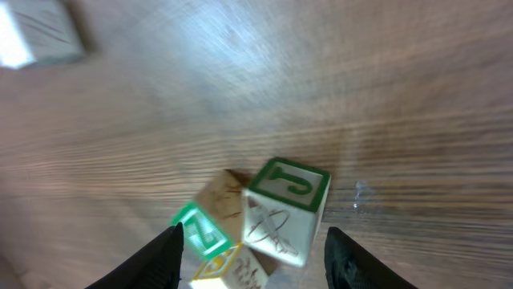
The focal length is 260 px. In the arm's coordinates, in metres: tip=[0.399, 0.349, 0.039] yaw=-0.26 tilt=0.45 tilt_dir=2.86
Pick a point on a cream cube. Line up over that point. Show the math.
Cream cube: at (285, 193)
Going straight down, the gripper lands at: (268, 216)
Offset right in the image ~ 0.004 m
Offset up in the image ~ 0.009 m
Image right, in the arm's axes = (cos(yaw), sin(yaw)) = (cos(-0.26), sin(-0.26)) = (0.966, -0.257)
Image up, in the arm's axes = (-sin(yaw), cos(yaw)) = (0.257, 0.966)
Move = offset right * image right + offset up * image up = 0.004 * (0.966, -0.257) + 0.009 * (0.257, 0.966) = (0.006, 0.008) m
New position = tip + move = (0.399, 0.349) + (0.006, 0.008) = (0.405, 0.357) m
Length of the move = sqrt(0.006**2 + 0.008**2) = 0.010 m
Already lined up (within 0.02 m)? 0.010 < 0.02, so yes
